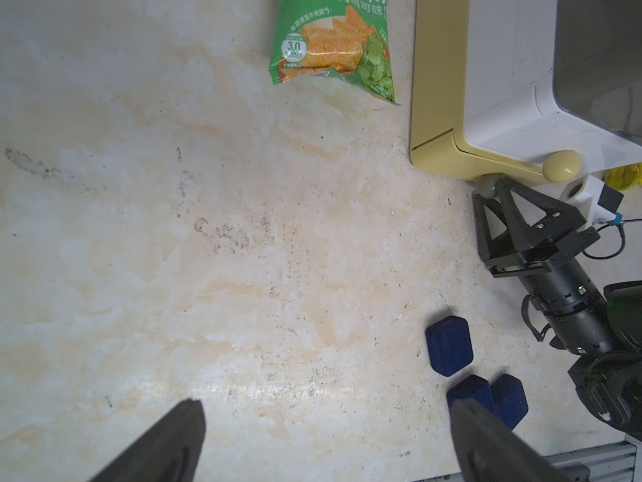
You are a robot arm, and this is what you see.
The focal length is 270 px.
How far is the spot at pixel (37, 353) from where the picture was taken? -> That's 7.4 in.
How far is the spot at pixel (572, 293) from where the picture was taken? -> That's 11.2 in.
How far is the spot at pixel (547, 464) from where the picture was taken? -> That's 2.4 in.
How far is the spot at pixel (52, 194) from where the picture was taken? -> That's 7.7 in.
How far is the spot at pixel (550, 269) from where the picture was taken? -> That's 10.7 in.
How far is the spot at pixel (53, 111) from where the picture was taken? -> That's 7.7 in.
